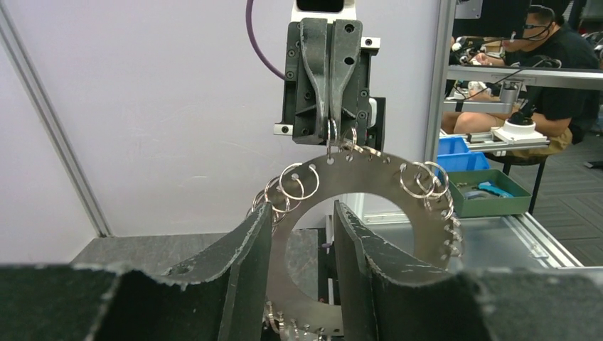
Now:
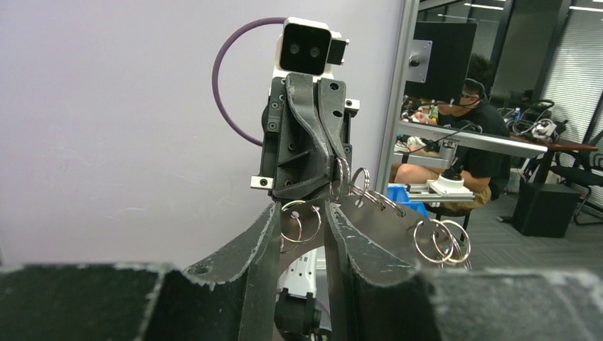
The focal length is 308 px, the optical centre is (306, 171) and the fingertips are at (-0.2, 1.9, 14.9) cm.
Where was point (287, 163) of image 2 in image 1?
[303, 113]
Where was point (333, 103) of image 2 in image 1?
[346, 48]
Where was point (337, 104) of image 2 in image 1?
[351, 49]
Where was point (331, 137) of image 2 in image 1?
[332, 92]
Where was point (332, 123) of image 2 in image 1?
[341, 73]
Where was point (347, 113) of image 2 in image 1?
[367, 53]
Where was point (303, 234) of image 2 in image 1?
[305, 191]
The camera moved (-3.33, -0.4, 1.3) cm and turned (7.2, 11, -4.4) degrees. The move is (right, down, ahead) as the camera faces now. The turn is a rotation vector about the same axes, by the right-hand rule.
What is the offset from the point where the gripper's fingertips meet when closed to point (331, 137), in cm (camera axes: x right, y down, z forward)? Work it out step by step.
In image 1: (332, 92)
Lens distortion: small
Without the rotation = (332, 92) rotated by (-7.2, -11, 4.4) degrees = (277, 132)
Parallax in x = 277 - 331 = -54 px
Pixels from centre = 277 - 306 = -29 px
Depth = (focal length * move right - pixels from centre * move ahead) / parallax = (308 * (-3.33) - (-29) * 1.3) / (-54) = (-1025.64 - (-37.7)) / (-54) = -987.94 / (-54) = 18.3 cm
Right of the camera = (x - centre x) * depth / focal length = (331 - 306) * 18.3 / 308 = 1.5 cm
Down from the camera = (y - centre y) * depth / focal length = (137 - 171) * 18.3 / 308 = -2.0 cm
Offset = (right, down, depth) - fingertips = (1.5, -2.0, 18.3) - (-0.2, 1.9, 14.9) = (1.7, -3.9, 3.4) cm
Would the fingertips close on that exact spot? no
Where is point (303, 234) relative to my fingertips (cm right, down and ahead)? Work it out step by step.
In image 1: (305, 191)
Lens distortion: small
Without the rotation = (305, 191) rotated by (-7.2, -11, 4.4) degrees = (241, 229)
Parallax in x = 241 - 303 = -62 px
Pixels from centre = 241 - 306 = -65 px
Depth = (focal length * move right - pixels from centre * move ahead) / parallax = (308 * (-3.33) - (-65) * 1.3) / (-62) = (-1025.64 - (-84.5)) / (-62) = -941.14 / (-62) = 15.2 cm
Right of the camera = (x - centre x) * depth / focal length = (303 - 306) * 15.2 / 308 = -0.1 cm
Down from the camera = (y - centre y) * depth / focal length = (234 - 171) * 15.2 / 308 = 3.1 cm
Offset = (right, down, depth) - fingertips = (-0.1, 3.1, 15.2) - (-0.2, 1.9, 14.9) = (0.1, 1.2, 0.3) cm
Would the fingertips close on that exact spot? maybe
